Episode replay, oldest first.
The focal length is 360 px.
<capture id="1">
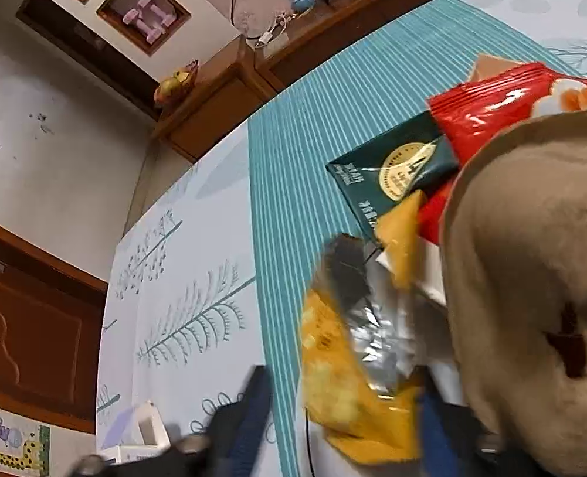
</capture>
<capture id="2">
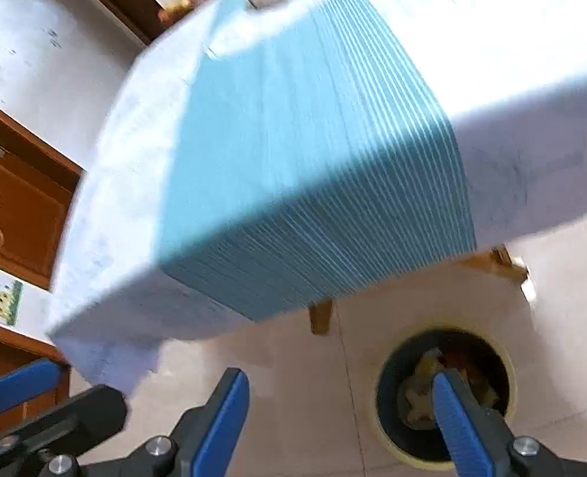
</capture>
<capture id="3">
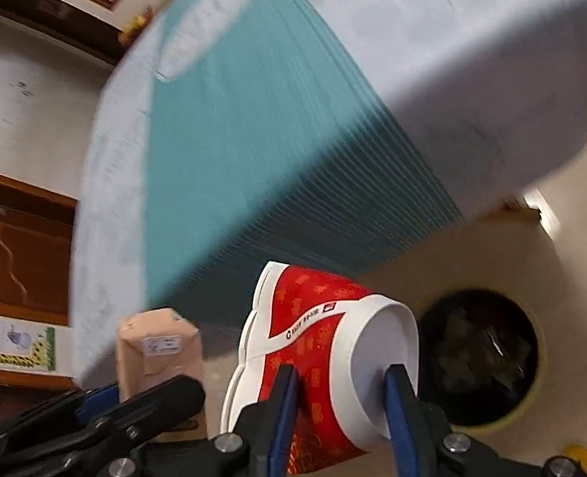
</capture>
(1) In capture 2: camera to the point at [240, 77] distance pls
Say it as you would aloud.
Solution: One foot
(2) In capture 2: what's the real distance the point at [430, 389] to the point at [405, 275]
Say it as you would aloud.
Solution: One foot
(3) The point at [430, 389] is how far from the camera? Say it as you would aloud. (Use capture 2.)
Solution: Two feet
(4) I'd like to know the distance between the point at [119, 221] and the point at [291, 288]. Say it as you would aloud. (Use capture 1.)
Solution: Eight feet
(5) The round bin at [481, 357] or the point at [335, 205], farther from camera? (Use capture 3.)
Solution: The round bin at [481, 357]
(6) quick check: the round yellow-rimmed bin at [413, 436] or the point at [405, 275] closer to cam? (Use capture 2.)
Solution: The round yellow-rimmed bin at [413, 436]
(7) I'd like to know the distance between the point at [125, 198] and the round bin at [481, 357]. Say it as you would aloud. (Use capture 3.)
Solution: Two feet
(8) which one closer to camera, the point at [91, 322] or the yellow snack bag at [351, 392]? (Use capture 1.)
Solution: The yellow snack bag at [351, 392]
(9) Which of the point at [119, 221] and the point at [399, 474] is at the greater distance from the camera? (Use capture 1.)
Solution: The point at [119, 221]
